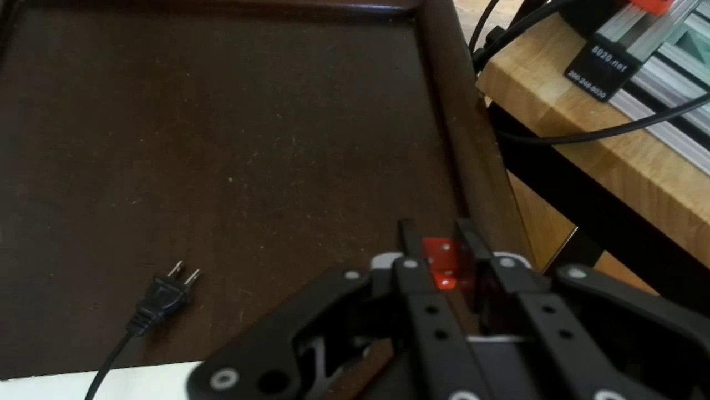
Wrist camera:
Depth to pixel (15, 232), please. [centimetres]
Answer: 26.8 centimetres
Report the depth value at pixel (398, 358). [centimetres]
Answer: 9.2 centimetres
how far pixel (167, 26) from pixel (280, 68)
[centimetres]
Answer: 11.1 centimetres
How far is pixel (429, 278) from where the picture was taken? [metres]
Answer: 0.122 metres
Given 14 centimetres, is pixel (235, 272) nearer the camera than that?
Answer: no
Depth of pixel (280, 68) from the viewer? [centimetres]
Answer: 36.9 centimetres
